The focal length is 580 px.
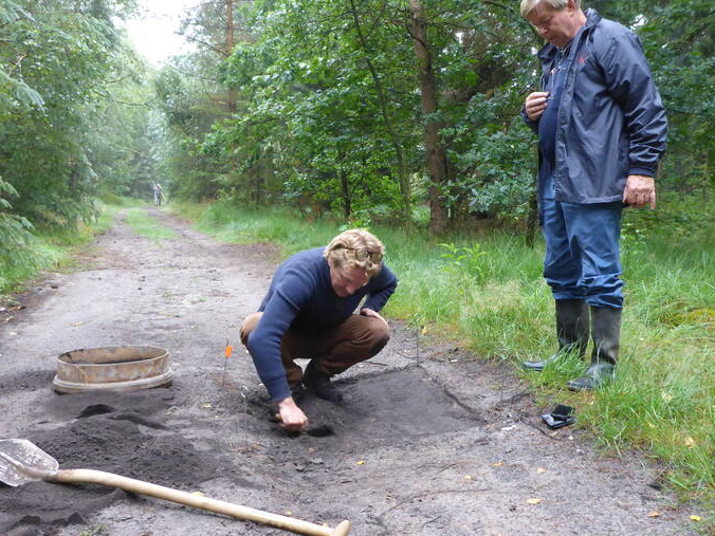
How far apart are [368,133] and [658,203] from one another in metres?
4.80

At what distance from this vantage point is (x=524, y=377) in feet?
12.4

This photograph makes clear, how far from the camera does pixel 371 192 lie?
1255cm

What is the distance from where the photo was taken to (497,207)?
774 cm

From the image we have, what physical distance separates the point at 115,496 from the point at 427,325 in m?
3.49

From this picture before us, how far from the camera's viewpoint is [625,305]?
4845mm

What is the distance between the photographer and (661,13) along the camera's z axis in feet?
22.4

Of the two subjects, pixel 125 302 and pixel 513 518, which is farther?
pixel 125 302

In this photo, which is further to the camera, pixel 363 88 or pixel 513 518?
pixel 363 88

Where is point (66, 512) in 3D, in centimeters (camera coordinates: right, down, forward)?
(-116, 97, 228)

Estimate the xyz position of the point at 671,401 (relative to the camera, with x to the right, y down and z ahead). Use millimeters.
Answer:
(1569, 667, 2906)

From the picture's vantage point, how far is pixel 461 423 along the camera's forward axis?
3.38 m

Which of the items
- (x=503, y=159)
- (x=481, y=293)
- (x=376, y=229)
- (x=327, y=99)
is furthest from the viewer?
(x=376, y=229)

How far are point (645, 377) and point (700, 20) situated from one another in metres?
7.68

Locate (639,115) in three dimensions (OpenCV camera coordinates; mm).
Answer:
(1469, -794, 3029)

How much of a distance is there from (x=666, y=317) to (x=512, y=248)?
2374mm

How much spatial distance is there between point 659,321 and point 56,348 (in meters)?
5.13

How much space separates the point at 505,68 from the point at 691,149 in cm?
321

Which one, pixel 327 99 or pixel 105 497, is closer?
pixel 105 497

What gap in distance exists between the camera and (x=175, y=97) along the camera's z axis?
18.8 metres

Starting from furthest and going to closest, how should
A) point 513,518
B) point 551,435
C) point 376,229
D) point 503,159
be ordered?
point 376,229 → point 503,159 → point 551,435 → point 513,518

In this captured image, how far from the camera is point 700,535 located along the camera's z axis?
84.9 inches

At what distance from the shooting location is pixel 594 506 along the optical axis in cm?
239
